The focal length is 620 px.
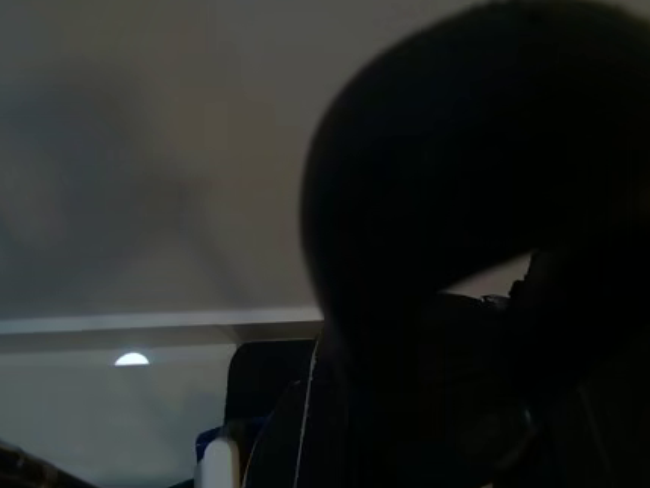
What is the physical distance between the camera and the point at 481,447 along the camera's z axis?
2.88 inches

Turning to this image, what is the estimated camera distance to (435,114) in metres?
0.06

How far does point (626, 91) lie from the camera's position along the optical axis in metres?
0.07

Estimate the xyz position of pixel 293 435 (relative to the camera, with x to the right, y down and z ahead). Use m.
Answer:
(-0.004, 0.023, 0.075)

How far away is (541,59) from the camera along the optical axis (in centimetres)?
6.9

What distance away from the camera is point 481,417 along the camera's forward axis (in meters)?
0.07

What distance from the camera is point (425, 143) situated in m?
0.06

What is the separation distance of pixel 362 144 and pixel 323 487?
39 mm

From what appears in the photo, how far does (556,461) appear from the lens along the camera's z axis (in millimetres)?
70

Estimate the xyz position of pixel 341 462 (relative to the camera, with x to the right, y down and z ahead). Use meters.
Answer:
(0.002, 0.025, 0.071)

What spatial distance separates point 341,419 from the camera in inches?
2.95

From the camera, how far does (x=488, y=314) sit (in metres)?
0.08

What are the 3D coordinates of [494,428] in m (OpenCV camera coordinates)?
(0.020, 0.022, 0.073)
